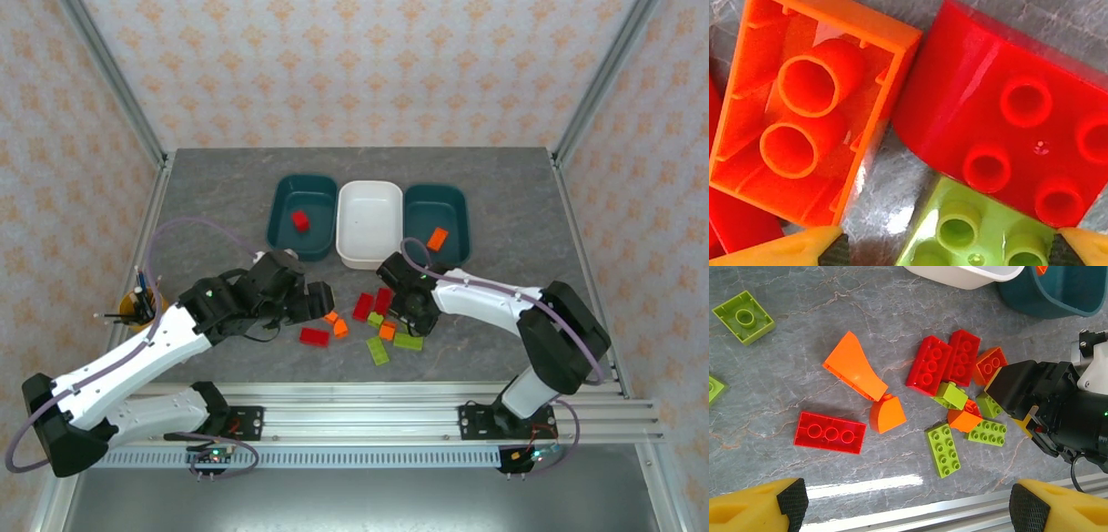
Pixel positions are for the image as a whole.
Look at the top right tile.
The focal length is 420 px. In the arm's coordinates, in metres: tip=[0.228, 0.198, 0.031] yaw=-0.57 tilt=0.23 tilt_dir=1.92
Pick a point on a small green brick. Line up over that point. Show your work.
Small green brick: at (983, 264)
Going straight down, the gripper lands at: (951, 245)
Error right in the image ~ 0.007 m
Error up in the image ~ -0.006 m
Image right, in the arm's axes = (cos(yaw), sin(yaw)) = (cos(-0.57), sin(-0.57)) = (0.842, -0.540)
Image up, in the arm's axes = (-sin(yaw), cos(yaw)) = (0.540, 0.842)
Move = error right * image right + error up * image up = 0.007 * (0.842, -0.540) + (-0.006) * (0.540, 0.842) = (0.003, -0.009) m
Goal = tip + move = (0.228, 0.198) + (0.003, -0.009) = (0.231, 0.189) m
Length of the move = sqrt(0.003**2 + (-0.009)**2) = 0.009 m
Lined up to begin with (within 0.02 m)? 0.009 < 0.02, so yes
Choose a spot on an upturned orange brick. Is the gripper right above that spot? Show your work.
Upturned orange brick: at (810, 102)
Going straight down, the gripper lands at: (951, 245)
Error right in the image ~ -0.029 m
Error up in the image ~ 0.032 m
Image right, in the arm's axes = (cos(yaw), sin(yaw)) = (cos(-0.57), sin(-0.57)) = (0.842, -0.540)
Image up, in the arm's axes = (-sin(yaw), cos(yaw)) = (0.540, 0.842)
Move = error right * image right + error up * image up = -0.029 * (0.842, -0.540) + 0.032 * (0.540, 0.842) = (-0.007, 0.043) m
Goal = tip + move = (0.228, 0.198) + (-0.007, 0.043) = (0.221, 0.241) m
Length of the move = sqrt((-0.007)**2 + 0.043**2) = 0.044 m
Lined up (within 0.02 m)? 0.044 >= 0.02, so no
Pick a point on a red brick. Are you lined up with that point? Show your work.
Red brick: at (1021, 116)
Going straight down, the gripper lands at: (951, 245)
Error right in the image ~ 0.014 m
Error up in the image ~ 0.032 m
Image right, in the arm's axes = (cos(yaw), sin(yaw)) = (cos(-0.57), sin(-0.57)) = (0.842, -0.540)
Image up, in the arm's axes = (-sin(yaw), cos(yaw)) = (0.540, 0.842)
Move = error right * image right + error up * image up = 0.014 * (0.842, -0.540) + 0.032 * (0.540, 0.842) = (0.029, 0.019) m
Goal = tip + move = (0.228, 0.198) + (0.029, 0.019) = (0.257, 0.217) m
Length of the move = sqrt(0.029**2 + 0.019**2) = 0.035 m
Lined up (within 0.02 m)? 0.035 >= 0.02, so no
